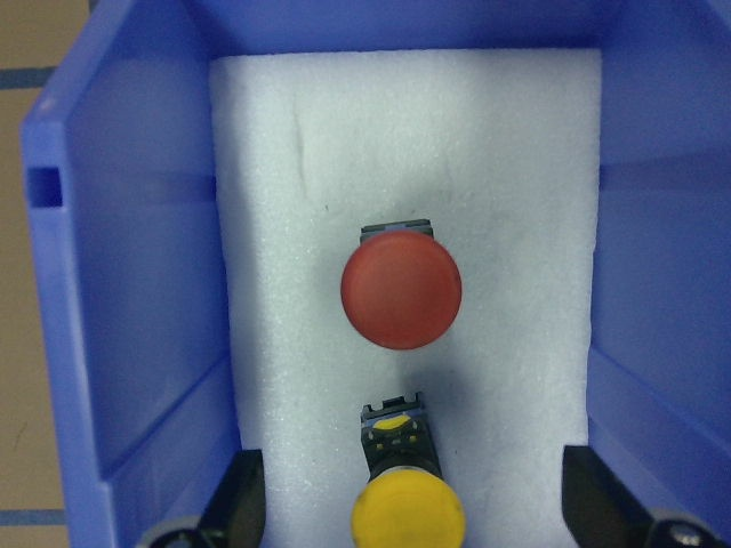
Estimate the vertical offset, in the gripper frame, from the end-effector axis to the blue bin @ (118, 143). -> Up: 9.7 centimetres.
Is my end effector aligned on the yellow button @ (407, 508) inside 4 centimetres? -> Yes.
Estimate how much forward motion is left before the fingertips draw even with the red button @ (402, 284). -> About 1.0 centimetres.
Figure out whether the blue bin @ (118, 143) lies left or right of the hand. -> Left.
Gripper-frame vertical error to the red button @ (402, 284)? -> Up: 5.4 centimetres.
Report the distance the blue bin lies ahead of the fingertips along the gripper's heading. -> About 1.0 centimetres.
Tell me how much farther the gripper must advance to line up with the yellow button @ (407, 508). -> About 1.4 centimetres.
